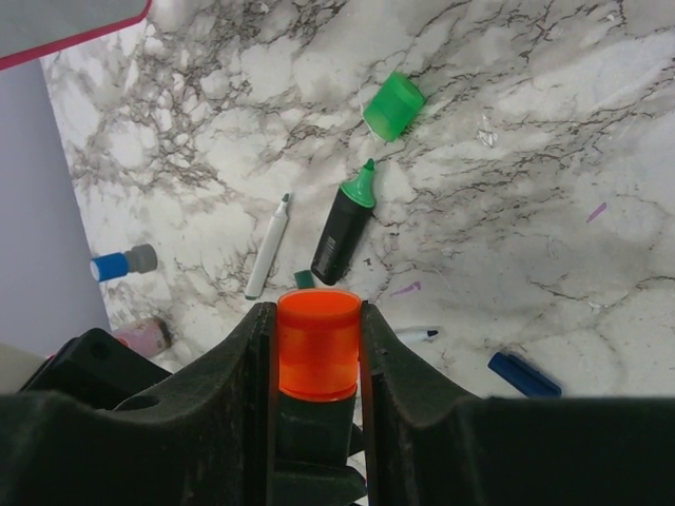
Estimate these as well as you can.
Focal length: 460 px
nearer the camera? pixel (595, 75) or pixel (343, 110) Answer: Pixel (595, 75)
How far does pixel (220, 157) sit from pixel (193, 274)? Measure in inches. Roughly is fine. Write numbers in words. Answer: Six inches
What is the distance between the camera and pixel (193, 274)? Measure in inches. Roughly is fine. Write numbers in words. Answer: Nineteen inches
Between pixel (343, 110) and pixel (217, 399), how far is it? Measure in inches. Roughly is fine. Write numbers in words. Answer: Ten inches
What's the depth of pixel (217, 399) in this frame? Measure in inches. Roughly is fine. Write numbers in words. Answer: Three inches
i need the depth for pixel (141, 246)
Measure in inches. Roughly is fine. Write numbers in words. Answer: Twenty-one inches
